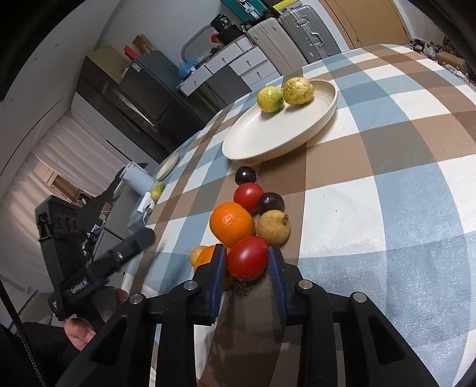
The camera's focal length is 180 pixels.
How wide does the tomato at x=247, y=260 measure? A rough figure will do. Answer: 28 mm
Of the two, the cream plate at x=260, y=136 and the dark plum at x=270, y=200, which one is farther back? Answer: The cream plate
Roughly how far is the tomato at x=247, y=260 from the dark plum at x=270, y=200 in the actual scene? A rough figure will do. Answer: 64 mm
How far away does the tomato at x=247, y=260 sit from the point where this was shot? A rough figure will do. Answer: 124 mm
